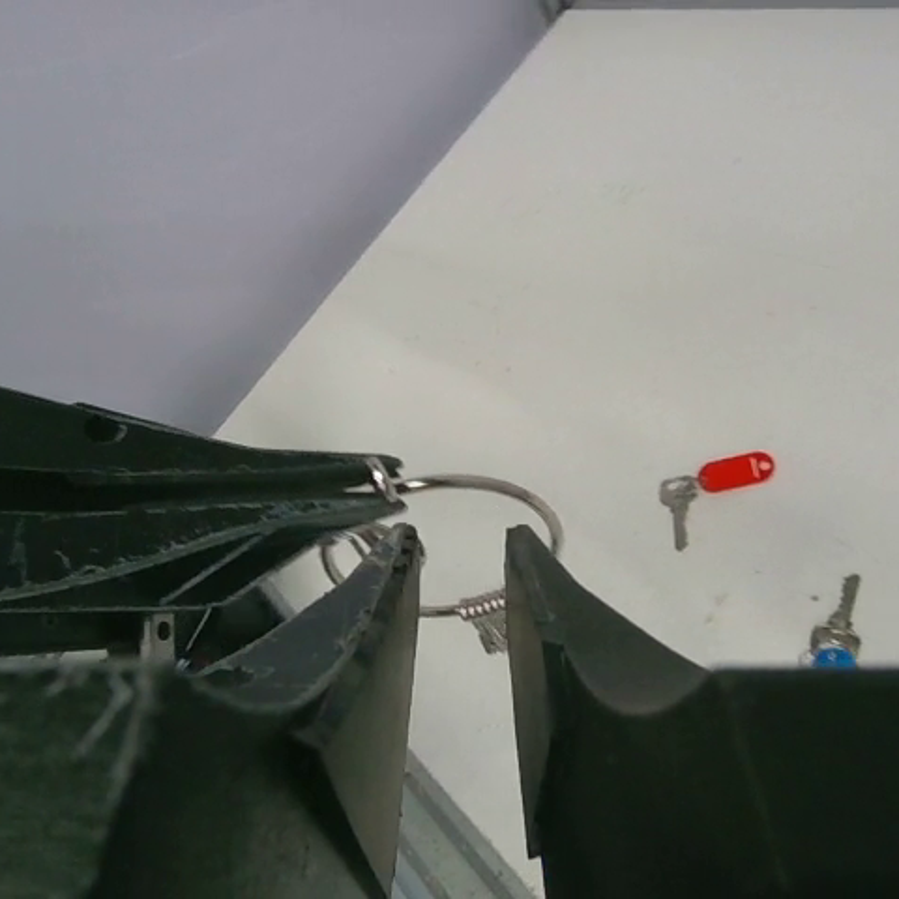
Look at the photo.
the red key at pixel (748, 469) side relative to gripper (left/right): right
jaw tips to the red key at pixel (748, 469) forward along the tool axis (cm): 21
